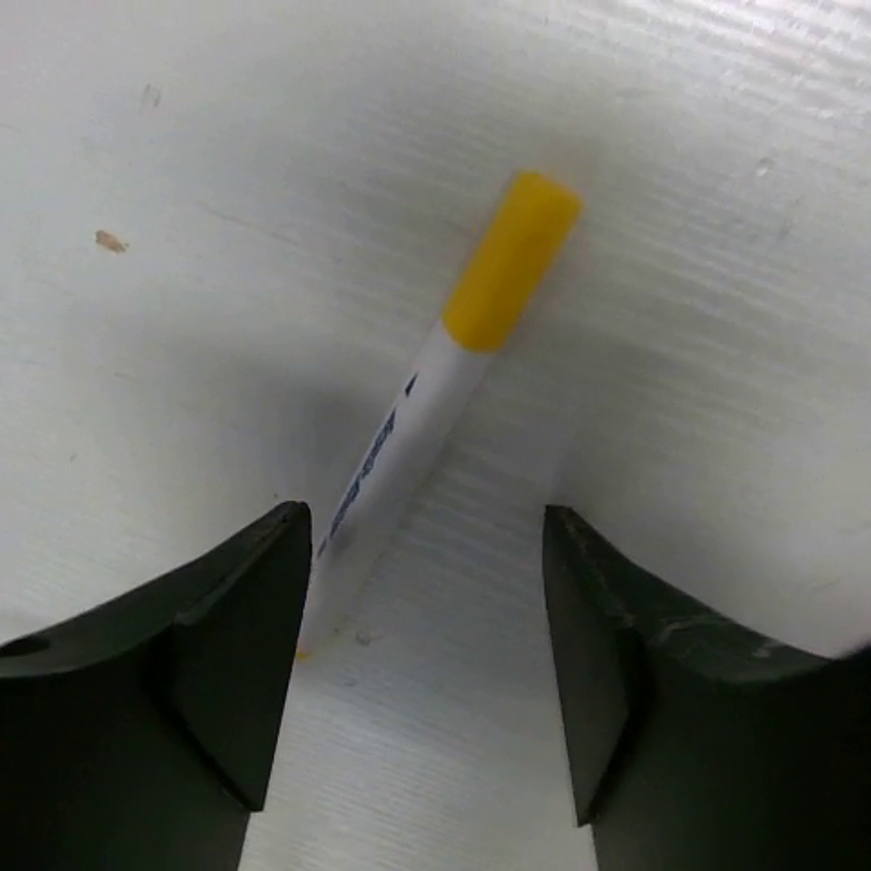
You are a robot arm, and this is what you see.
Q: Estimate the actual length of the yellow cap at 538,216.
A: close to 0.034 metres
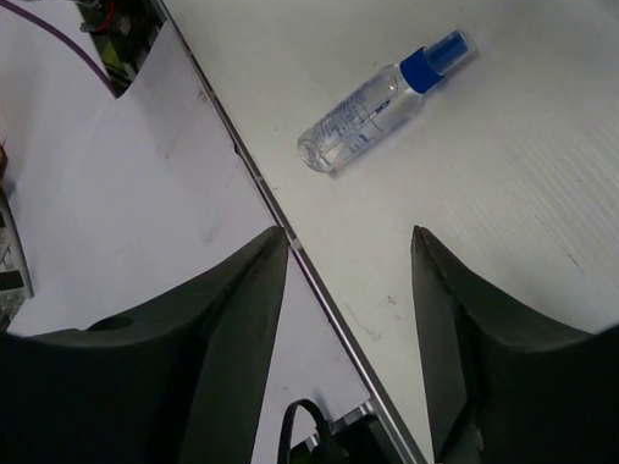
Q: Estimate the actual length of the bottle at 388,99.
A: close to 0.131 metres
